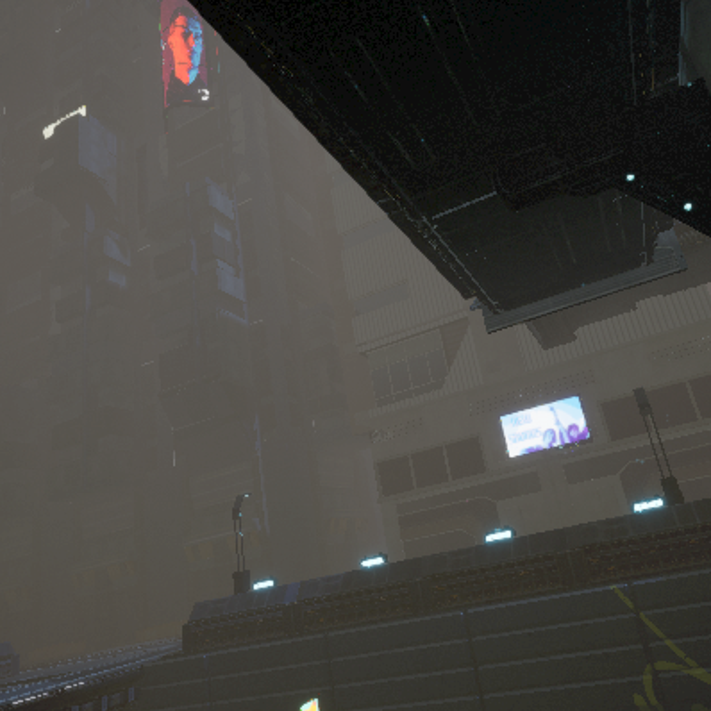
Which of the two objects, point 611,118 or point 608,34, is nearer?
point 608,34

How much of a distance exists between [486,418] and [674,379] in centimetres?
1186

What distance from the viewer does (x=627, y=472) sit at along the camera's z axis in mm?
32398

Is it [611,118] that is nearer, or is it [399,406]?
[611,118]

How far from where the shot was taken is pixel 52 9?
77.3m

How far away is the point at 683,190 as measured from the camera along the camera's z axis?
8249 mm

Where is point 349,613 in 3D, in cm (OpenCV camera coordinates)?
(-14, 1068, 2371)

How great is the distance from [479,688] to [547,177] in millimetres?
18488

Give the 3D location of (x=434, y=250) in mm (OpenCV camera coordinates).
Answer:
(1993, -2544, 13807)

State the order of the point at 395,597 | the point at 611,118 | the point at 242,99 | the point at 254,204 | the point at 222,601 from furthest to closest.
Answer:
the point at 242,99 > the point at 254,204 > the point at 222,601 > the point at 395,597 > the point at 611,118

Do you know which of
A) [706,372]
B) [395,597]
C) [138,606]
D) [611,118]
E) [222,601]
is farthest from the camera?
[138,606]

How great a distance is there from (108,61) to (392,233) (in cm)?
4055

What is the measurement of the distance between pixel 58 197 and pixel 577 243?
193 ft

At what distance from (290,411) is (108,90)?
135 ft

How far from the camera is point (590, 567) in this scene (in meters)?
19.4

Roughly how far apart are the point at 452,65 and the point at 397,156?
73.0 inches

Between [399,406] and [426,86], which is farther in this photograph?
[399,406]

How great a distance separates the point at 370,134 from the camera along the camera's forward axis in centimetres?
883

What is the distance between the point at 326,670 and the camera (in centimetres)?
2277

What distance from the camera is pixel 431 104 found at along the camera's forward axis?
8375 millimetres

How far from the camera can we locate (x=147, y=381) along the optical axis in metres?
53.6

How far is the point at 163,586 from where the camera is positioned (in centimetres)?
4682

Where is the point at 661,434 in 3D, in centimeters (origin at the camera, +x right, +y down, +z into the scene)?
(1822, 471, 3188)
